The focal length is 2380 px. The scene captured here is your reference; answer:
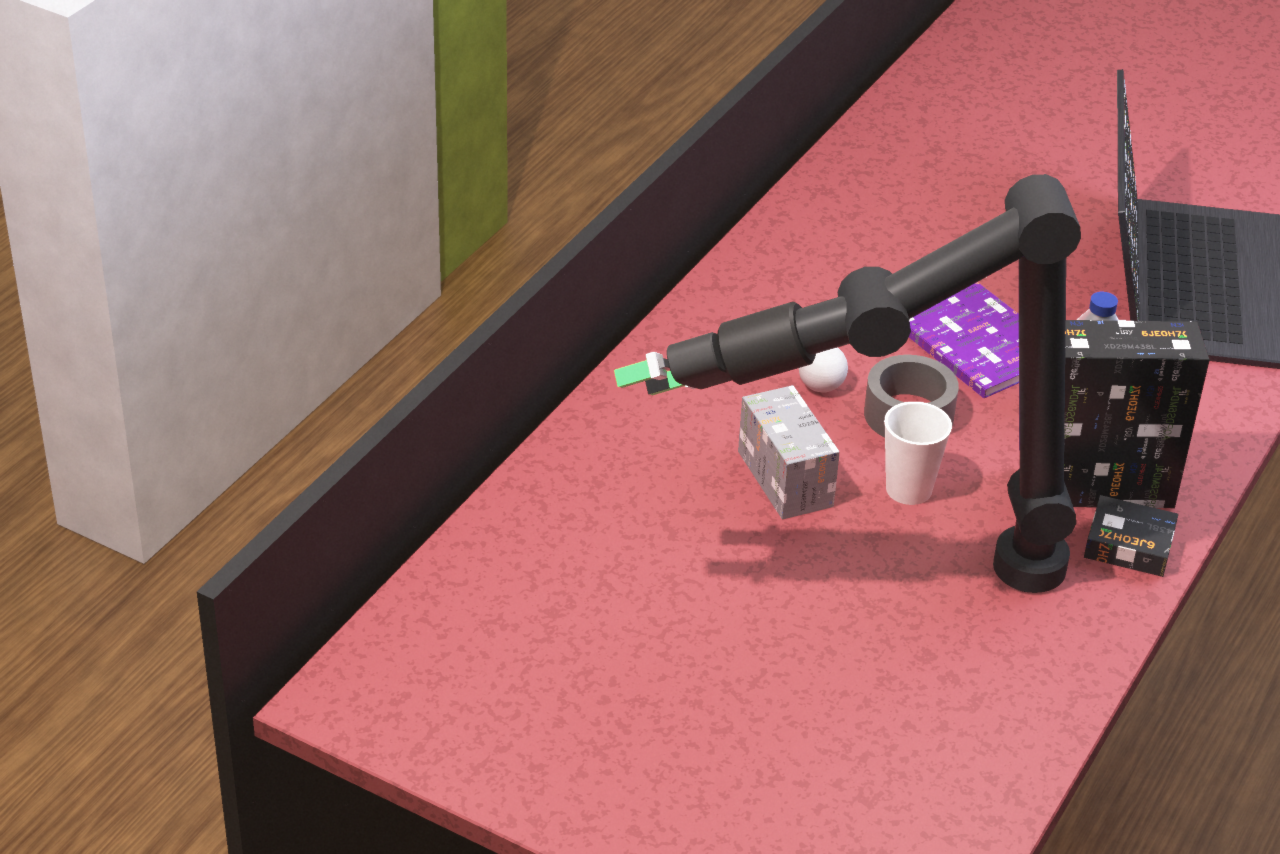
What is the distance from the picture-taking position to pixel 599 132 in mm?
4783

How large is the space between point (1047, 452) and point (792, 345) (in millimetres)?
332

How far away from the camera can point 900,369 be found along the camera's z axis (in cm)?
273.0

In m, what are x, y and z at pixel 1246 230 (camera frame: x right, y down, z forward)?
(0.768, -0.249, 3.013)

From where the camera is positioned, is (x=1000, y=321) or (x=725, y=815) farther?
(x=1000, y=321)

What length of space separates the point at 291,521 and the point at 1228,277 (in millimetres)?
1257

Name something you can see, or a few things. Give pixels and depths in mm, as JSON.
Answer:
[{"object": "box", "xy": [788, 452], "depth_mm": 2544}]

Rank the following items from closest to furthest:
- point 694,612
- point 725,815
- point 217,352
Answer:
point 725,815, point 694,612, point 217,352

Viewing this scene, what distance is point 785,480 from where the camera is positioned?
2546 millimetres

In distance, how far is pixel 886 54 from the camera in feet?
11.030

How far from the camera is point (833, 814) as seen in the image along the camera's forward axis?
226.2 cm

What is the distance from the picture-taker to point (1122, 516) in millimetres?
2561

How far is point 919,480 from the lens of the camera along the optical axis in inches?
101.54

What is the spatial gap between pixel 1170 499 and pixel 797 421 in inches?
16.52

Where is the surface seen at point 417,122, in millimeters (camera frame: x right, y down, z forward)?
(-378, -518, 4047)

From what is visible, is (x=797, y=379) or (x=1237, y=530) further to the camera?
(x=1237, y=530)

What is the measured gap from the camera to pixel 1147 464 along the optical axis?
2.574m

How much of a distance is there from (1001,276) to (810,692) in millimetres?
768
